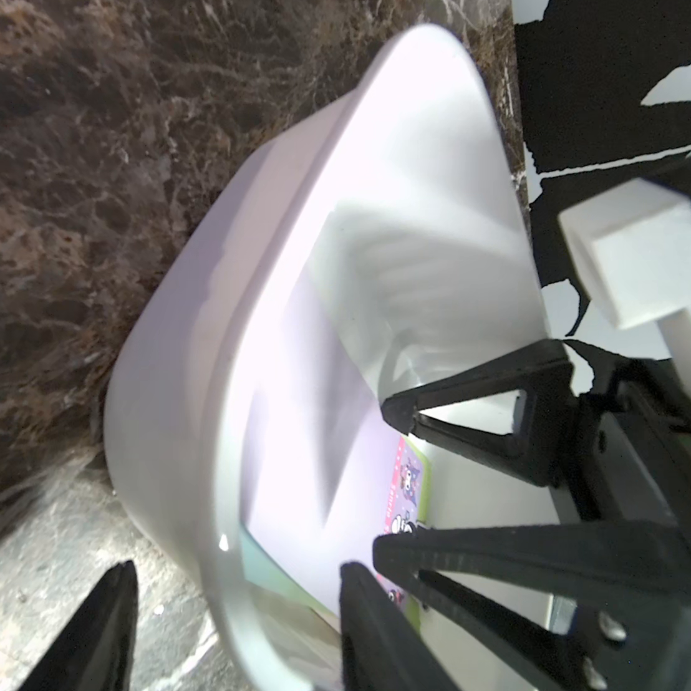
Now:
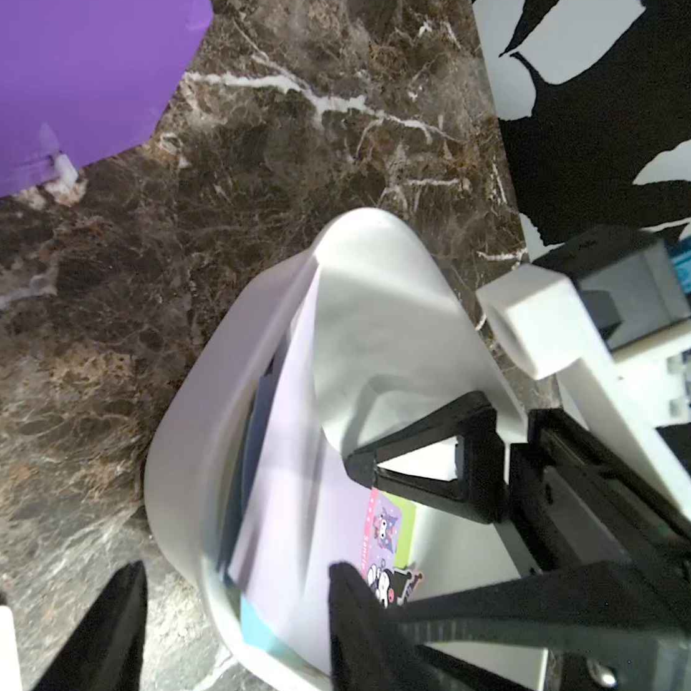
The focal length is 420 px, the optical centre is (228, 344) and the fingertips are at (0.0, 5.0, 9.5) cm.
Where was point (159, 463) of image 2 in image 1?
[128, 395]
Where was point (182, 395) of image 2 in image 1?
[161, 295]
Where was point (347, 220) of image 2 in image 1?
[412, 42]
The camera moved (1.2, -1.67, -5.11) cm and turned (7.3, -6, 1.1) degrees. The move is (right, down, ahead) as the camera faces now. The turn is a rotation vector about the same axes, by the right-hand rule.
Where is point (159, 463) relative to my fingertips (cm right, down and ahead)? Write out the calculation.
In image 1: (128, 395)
Lens distortion: small, but non-square pixels can throw off triangulation
Estimated depth: about 15.3 cm
Right of the camera: about -2.5 cm
Down from the camera: about 4.1 cm
From the fingertips = (right, down, depth) - fingertips = (-2.5, 4.1, 15.3) - (0.0, 5.0, 9.5) = (-2.5, -0.9, 5.8) cm
If I closed now, would that point be between the fingertips? no
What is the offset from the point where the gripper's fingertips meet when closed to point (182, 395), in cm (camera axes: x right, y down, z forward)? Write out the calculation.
In image 1: (161, 295)
Lens distortion: small, but non-square pixels can throw off triangulation
Estimated depth: about 16.9 cm
Right of the camera: about -1.8 cm
Down from the camera: about 1.9 cm
From the fingertips = (right, down, depth) - fingertips = (-1.8, 1.9, 16.9) - (0.0, 5.0, 9.5) = (-1.8, -3.1, 7.4) cm
If I closed now, would that point be between the fingertips? no
